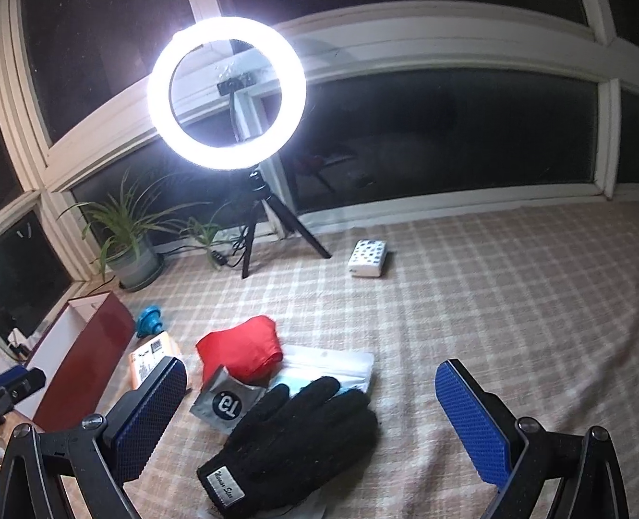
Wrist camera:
- So how far away from us is the black glove @ (294, 440) in this picture in cm?
- approximately 24.5 centimeters
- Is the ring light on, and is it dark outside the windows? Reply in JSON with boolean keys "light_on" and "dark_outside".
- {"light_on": true, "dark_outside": true}
- need distance the spot at pixel (249, 65) to the black glove @ (294, 440)
(Unit: cm)
- approximately 57.7 centimeters
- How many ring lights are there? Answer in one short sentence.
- There is one ring light.
- What distance is the spot at pixel (156, 133) from the camera at in cm?
- approximately 55.4 centimeters
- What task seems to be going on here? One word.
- Sorting
